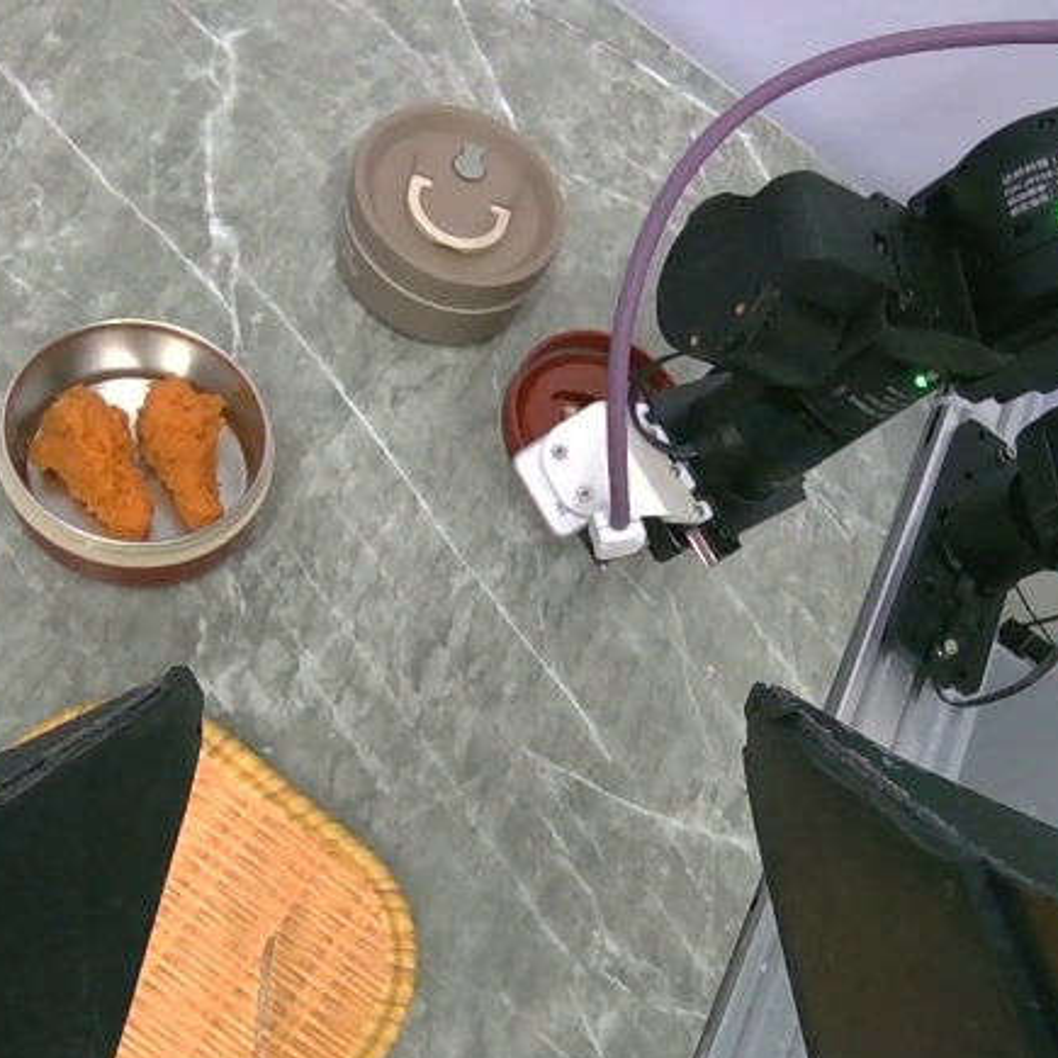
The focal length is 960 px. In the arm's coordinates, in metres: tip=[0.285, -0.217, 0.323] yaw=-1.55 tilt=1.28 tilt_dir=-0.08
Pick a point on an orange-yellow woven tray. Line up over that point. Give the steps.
Orange-yellow woven tray: pixel (263, 864)
Where the gripper would land: (274, 872)
Offset right in the image: about -0.005 m
Offset up in the image: about 0.003 m
Image right, in the arm's axes = (cos(yaw), sin(yaw)) = (cos(-1.55), sin(-1.55)) = (0.021, -1.000)
Image up, in the arm's axes = (-sin(yaw), cos(yaw)) = (1.000, 0.021)
Move = offset right * image right + offset up * image up = -0.005 * (0.021, -1.000) + 0.003 * (1.000, 0.021) = (0.003, 0.005) m
Target = tip + move = (0.285, -0.217) + (0.003, 0.005) = (0.288, -0.212) m
Distance to move = sqrt(0.003^2 + 0.005^2) = 0.006 m
Already lined up (within 0.02 m)? 0.006 < 0.02, so yes
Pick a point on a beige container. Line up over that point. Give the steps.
Beige container: pixel (453, 220)
Where the gripper would land: (274, 872)
Offset right in the image: about 0.053 m
Offset up in the image: about 0.324 m
Image right, in the arm's axes = (cos(yaw), sin(yaw)) = (cos(-1.55), sin(-1.55)) = (0.021, -1.000)
Image up, in the arm's axes = (-sin(yaw), cos(yaw)) = (1.000, 0.021)
Move = offset right * image right + offset up * image up = 0.053 * (0.021, -1.000) + 0.324 * (1.000, 0.021) = (0.325, -0.046) m
Target = tip + move = (0.285, -0.217) + (0.325, -0.046) = (0.610, -0.263) m
Distance to move = sqrt(0.325^2 + (-0.046)^2) = 0.328 m
Already lined up (within 0.02 m)? 0.328 >= 0.02, so no
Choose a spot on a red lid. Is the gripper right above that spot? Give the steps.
Red lid: pixel (563, 375)
Where the gripper would land: (274, 872)
Offset right in the image: about 0.135 m
Offset up in the image: about 0.282 m
Image right, in the arm's axes = (cos(yaw), sin(yaw)) = (cos(-1.55), sin(-1.55)) = (0.021, -1.000)
Image up, in the arm's axes = (-sin(yaw), cos(yaw)) = (1.000, 0.021)
Move = offset right * image right + offset up * image up = 0.135 * (0.021, -1.000) + 0.282 * (1.000, 0.021) = (0.285, -0.129) m
Target = tip + move = (0.285, -0.217) + (0.285, -0.129) = (0.570, -0.346) m
Distance to move = sqrt(0.285^2 + (-0.129)^2) = 0.313 m
Lined up (within 0.02 m)? 0.313 >= 0.02, so no
